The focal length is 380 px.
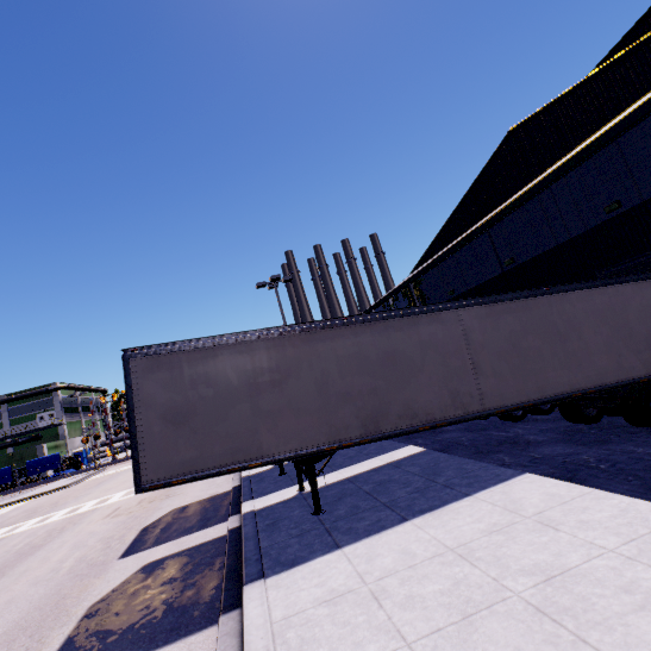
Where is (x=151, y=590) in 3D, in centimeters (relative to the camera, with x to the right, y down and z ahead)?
(-328, 501, 706)

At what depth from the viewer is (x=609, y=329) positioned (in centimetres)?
1038

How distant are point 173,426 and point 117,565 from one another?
14.5 feet

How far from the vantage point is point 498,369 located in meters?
9.43

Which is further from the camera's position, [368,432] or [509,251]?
[509,251]

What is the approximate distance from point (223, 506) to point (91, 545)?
4149 millimetres

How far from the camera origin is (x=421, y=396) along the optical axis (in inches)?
349

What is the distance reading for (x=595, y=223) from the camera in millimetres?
13827

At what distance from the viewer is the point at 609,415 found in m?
12.8

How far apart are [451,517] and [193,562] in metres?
5.43

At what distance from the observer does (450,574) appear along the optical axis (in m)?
4.71

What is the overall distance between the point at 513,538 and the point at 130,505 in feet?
53.9

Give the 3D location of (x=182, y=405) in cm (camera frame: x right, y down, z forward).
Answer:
(-295, 165, 769)

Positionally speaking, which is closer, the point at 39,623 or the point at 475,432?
the point at 39,623

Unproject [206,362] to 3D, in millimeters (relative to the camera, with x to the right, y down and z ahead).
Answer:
(-2539, 792, 7961)

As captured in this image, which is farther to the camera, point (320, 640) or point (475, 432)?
point (475, 432)

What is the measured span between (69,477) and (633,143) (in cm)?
5189

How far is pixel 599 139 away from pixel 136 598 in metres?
11.8

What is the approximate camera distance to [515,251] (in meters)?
17.5

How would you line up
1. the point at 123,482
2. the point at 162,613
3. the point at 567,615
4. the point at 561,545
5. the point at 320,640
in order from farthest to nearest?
the point at 123,482 > the point at 162,613 > the point at 561,545 > the point at 320,640 > the point at 567,615

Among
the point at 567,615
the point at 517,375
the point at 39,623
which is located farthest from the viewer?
the point at 517,375

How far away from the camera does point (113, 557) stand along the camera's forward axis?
9645 millimetres

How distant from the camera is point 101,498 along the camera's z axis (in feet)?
67.9
